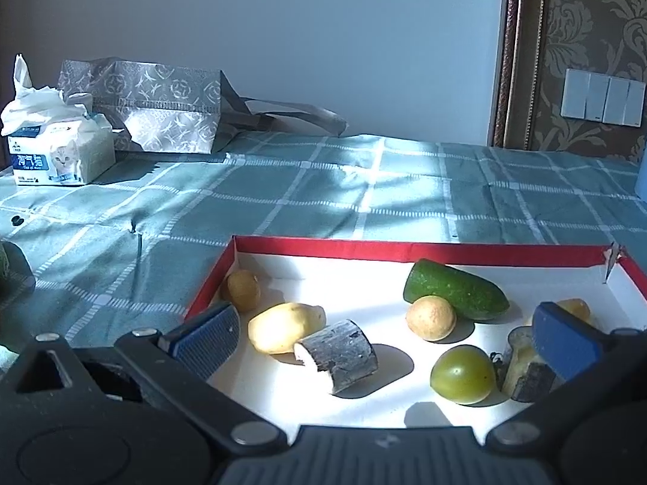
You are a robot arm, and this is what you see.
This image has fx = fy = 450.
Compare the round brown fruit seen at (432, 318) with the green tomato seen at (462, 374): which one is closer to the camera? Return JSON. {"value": "green tomato"}
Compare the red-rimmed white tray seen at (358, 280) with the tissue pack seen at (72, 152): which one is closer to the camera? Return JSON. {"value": "red-rimmed white tray"}
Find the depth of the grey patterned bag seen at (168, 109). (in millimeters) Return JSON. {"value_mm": 569}
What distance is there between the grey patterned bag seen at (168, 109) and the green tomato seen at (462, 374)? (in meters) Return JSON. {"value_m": 0.536}
